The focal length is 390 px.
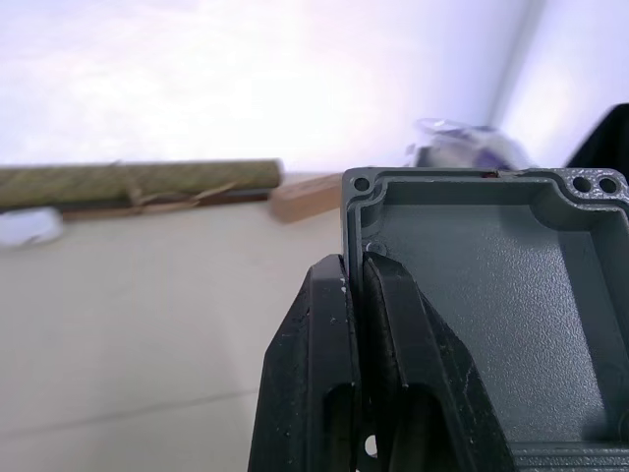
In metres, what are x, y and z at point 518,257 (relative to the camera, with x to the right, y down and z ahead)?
(0.058, 0.007, 0.109)

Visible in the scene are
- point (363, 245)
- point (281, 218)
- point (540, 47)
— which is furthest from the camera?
point (540, 47)

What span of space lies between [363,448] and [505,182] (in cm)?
7.7

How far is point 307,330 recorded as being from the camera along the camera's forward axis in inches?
2.65

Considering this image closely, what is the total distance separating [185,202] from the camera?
48.2 cm

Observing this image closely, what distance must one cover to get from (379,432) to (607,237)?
88 millimetres

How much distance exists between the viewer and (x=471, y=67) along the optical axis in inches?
32.49

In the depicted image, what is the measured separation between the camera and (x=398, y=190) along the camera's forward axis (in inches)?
4.17

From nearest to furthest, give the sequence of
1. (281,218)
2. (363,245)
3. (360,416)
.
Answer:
(360,416) < (363,245) < (281,218)

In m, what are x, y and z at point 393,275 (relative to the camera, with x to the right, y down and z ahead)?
(0.015, 0.008, 0.076)

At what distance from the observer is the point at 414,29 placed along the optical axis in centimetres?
75.4

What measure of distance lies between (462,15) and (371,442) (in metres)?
0.902

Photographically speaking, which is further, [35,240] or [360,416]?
[35,240]

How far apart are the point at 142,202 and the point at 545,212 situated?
43.7 cm

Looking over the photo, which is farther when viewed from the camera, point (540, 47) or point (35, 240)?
point (540, 47)

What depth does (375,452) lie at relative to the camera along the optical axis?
7.1cm

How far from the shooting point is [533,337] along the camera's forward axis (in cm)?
9.9

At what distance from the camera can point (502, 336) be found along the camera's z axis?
3.87 inches

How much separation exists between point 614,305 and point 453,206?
50mm

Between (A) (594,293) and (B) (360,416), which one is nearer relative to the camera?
(B) (360,416)

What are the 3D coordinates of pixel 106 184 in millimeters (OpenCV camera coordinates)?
(-240, -56, 447)

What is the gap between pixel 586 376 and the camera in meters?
0.095
